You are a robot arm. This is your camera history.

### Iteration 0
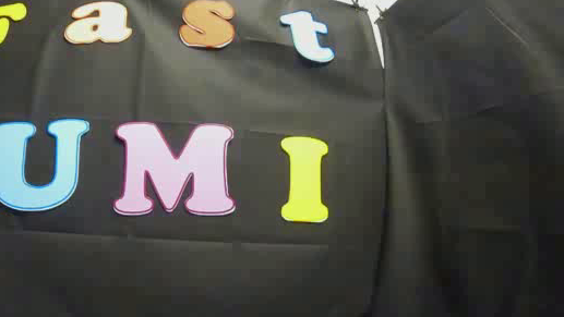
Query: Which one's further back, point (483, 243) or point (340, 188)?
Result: point (340, 188)
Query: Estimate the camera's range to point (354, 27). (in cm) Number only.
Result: 155.7
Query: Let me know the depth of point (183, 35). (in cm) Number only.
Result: 120.8
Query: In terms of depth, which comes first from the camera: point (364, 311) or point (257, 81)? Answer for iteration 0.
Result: point (364, 311)

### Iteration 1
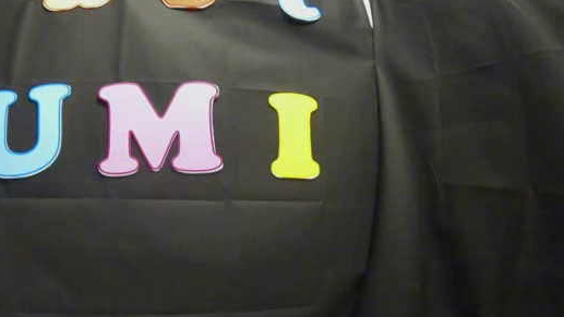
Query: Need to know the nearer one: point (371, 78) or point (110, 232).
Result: point (110, 232)
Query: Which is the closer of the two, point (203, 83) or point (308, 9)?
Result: point (203, 83)
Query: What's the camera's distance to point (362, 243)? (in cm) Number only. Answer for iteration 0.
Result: 110.5
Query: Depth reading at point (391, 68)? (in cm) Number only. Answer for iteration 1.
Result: 128.1
